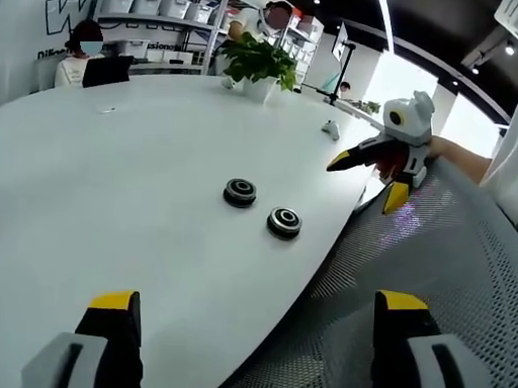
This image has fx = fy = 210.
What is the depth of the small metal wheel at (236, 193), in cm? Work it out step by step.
Real size ≈ 4.3 cm
Endpoints: (223, 193), (255, 193)
Apparent size = 255 − 223 = 32 px
Distance = focal length × real size ÷ apparent size = 210 × 4.3 ÷ 32 = 28.2 cm
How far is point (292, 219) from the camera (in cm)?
26.5
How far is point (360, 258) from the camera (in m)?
0.266
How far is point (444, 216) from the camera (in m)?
0.185
